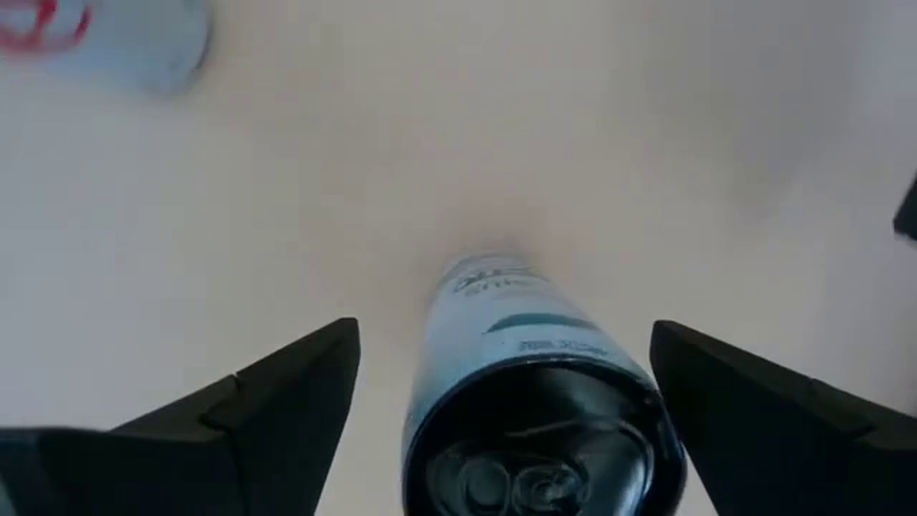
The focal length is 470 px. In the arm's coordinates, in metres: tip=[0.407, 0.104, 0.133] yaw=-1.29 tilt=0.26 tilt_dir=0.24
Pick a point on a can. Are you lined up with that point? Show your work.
Can: pixel (539, 436)
Spot straight below the gripper: (482, 272)
Gap right in the image ≈ 0.005 m
Gap up in the image ≈ -0.016 m
Image right, in the arm's axes = (cos(yaw), sin(yaw)) = (cos(-1.29), sin(-1.29)) = (0.277, -0.961)
Image up, in the arm's axes = (-sin(yaw), cos(yaw)) = (0.961, 0.277)
Move = gap right × image right + gap up × image up = 0.005 × (0.277, -0.961) + (-0.016) × (0.961, 0.277) = (-0.014, -0.009) m
New position = tip + move = (0.407, 0.104) + (-0.014, -0.009) = (0.393, 0.095) m
Length of the move = √((-0.014)² + (-0.009)²) = 0.017 m
Lined up (within 0.02 m)? 0.017 < 0.02, so yes
